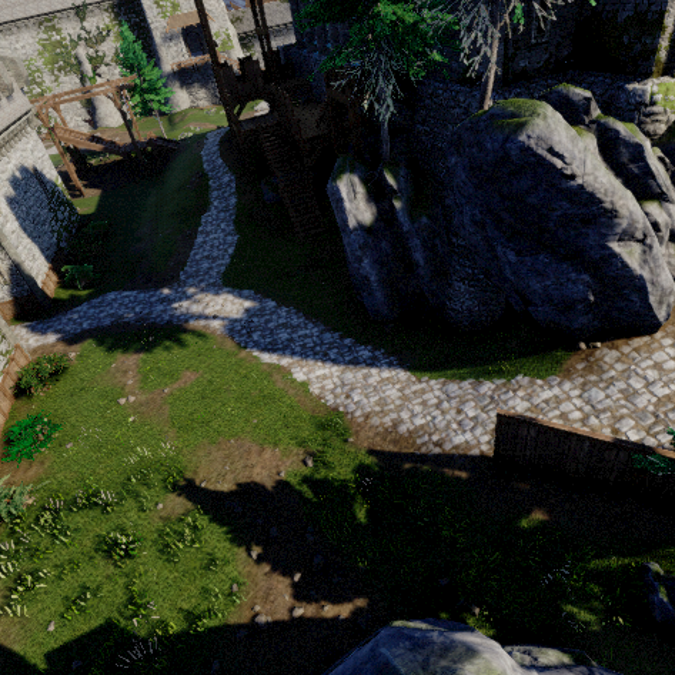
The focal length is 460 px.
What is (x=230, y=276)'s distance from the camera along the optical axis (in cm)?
2470

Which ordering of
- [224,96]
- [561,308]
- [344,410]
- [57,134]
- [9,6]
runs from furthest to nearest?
[9,6]
[57,134]
[224,96]
[344,410]
[561,308]

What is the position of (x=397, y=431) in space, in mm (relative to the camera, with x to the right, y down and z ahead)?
(1843, 2937, 14630)

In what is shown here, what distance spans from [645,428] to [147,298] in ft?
73.1

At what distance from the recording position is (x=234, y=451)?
1559 cm

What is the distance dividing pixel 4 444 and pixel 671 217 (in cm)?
2376

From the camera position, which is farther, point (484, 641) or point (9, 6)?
point (9, 6)

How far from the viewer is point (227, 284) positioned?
24.2 m

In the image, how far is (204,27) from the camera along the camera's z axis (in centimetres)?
2886

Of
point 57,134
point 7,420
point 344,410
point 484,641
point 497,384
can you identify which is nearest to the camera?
point 484,641

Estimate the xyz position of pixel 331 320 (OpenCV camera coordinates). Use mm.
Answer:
(-306, -796, 20436)

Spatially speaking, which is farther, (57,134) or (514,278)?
(57,134)

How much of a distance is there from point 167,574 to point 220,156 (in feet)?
97.0

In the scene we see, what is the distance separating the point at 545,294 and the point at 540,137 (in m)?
4.43

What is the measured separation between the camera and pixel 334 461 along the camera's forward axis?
14.6m

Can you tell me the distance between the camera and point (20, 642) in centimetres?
1159

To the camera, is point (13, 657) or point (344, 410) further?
point (344, 410)

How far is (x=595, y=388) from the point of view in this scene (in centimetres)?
1312

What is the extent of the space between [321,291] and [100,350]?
432 inches

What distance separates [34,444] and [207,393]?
661cm

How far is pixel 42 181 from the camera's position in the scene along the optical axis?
29.9 metres

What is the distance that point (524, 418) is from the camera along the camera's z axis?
1118cm

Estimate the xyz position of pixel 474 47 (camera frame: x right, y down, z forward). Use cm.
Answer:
(453, -967, 1507)
